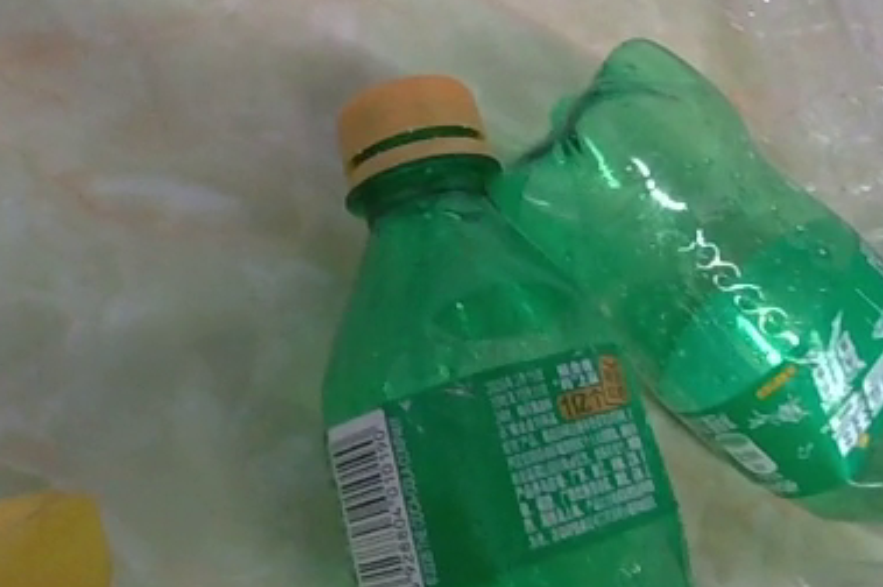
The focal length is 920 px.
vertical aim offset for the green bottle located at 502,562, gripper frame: Down: 4.3 centimeters
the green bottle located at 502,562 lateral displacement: Left: 0.9 centimeters
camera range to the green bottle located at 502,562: 13.9 centimeters
